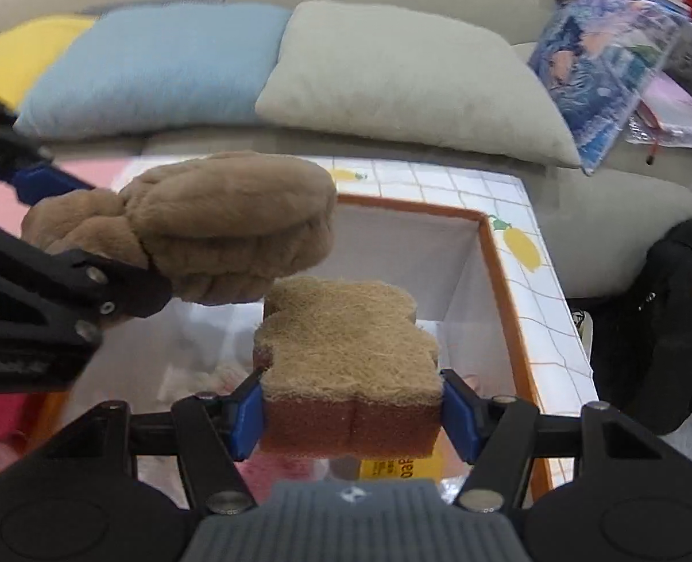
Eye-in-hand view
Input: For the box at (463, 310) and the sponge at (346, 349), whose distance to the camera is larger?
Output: The box
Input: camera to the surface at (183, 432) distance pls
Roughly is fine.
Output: 8 cm
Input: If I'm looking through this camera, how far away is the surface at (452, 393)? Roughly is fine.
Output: 11 cm
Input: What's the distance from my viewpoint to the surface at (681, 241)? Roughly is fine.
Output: 60 cm
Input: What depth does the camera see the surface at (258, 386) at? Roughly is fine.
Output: 12 cm
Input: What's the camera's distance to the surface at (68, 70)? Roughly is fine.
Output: 50 cm
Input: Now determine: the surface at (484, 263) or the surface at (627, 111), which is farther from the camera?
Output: The surface at (627, 111)
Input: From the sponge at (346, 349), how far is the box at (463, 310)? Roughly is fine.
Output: 17 cm
